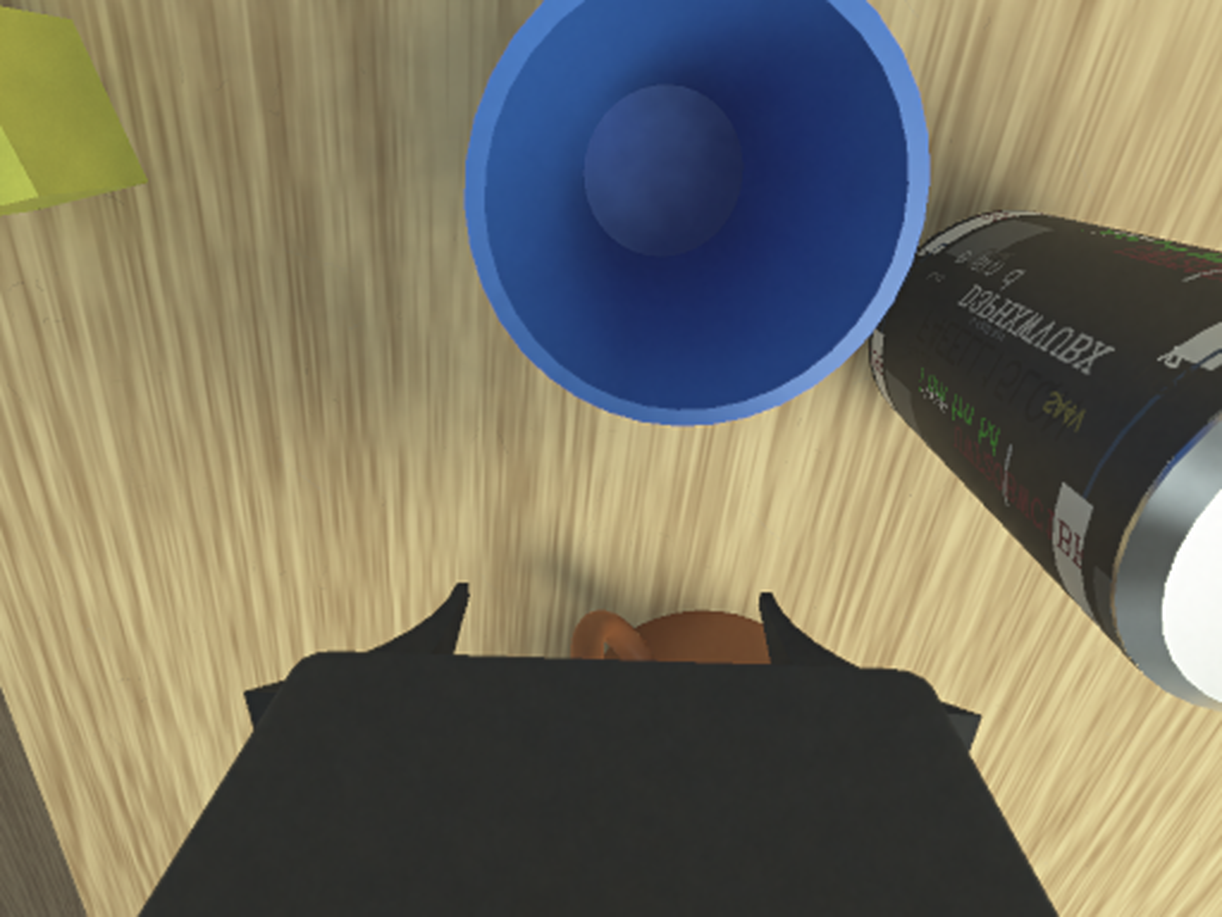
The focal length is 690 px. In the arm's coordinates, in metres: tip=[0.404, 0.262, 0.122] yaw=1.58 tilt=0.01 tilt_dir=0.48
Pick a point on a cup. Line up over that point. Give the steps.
Cup: pixel (695, 197)
Where the gripper would land: (616, 442)
Gap right in the image ≈ 0.020 m
Gap up in the image ≈ 0.076 m
Image right, in the arm's axes = (cos(yaw), sin(yaw)) = (cos(1.58), sin(1.58)) = (-0.009, 1.000)
Image up, in the arm's axes = (-sin(yaw), cos(yaw)) = (-1.000, -0.009)
Move = gap right * image right + gap up * image up = 0.020 * (-0.009, 1.000) + 0.076 * (-1.000, -0.009) = (-0.076, 0.019) m
Target = tip + move = (0.404, 0.262) + (-0.076, 0.019) = (0.328, 0.281) m
Length of the move = sqrt((-0.076)^2 + 0.019^2) = 0.078 m
Lined up before moving (within 0.02 m)? 0.078 >= 0.02, so no
